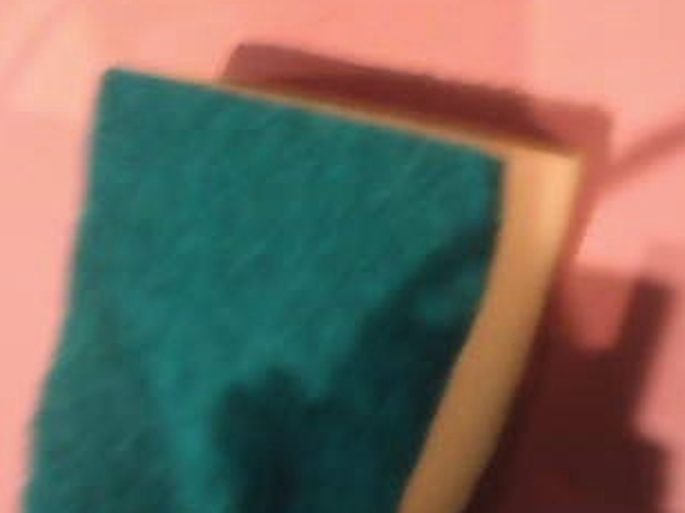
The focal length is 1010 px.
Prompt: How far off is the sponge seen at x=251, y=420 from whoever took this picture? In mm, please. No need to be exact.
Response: approximately 141mm

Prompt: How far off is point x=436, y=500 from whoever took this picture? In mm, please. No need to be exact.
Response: approximately 141mm

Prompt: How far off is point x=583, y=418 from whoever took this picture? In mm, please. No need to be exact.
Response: approximately 145mm

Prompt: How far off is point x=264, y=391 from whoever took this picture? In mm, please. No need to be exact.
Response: approximately 140mm

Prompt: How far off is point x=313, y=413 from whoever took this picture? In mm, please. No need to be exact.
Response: approximately 137mm

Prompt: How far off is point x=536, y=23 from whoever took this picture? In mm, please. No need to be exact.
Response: approximately 150mm

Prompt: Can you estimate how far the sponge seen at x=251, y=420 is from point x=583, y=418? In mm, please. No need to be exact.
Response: approximately 46mm

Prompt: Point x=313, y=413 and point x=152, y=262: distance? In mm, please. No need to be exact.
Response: approximately 35mm

